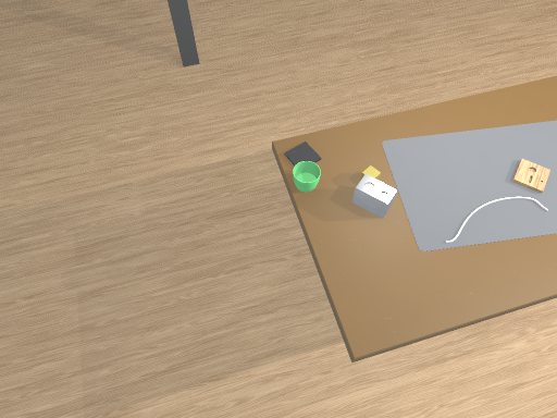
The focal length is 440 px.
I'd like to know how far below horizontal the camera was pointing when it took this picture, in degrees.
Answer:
58 degrees.
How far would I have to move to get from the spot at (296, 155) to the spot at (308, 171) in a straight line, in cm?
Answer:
6 cm.
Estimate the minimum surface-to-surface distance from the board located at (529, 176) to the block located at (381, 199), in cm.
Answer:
28 cm.
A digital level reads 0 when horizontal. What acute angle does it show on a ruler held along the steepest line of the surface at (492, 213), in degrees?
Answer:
0 degrees.
